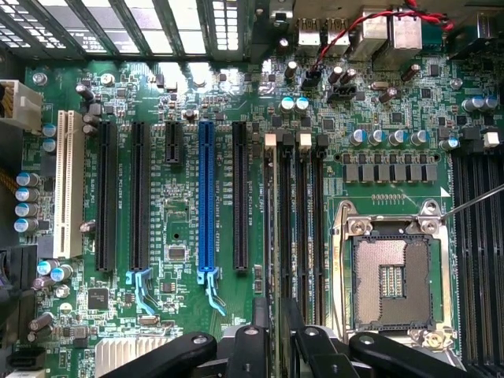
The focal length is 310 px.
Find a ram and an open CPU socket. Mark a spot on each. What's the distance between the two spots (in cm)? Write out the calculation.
Ram: at (276, 237), depth: about 19.2 cm
Open CPU socket: at (394, 276), depth: about 19.6 cm
Gap across the image: about 8.0 cm
Depth gap = 19.6 - 19.2 = 0.4 cm
Distance = sqrt(gap across the image^2 + depth gap^2) = sqrt(8.0^2 + 0.4^2) = 8.0 cm
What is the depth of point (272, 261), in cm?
19.4
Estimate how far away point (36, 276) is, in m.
0.186
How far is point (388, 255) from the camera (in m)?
0.196
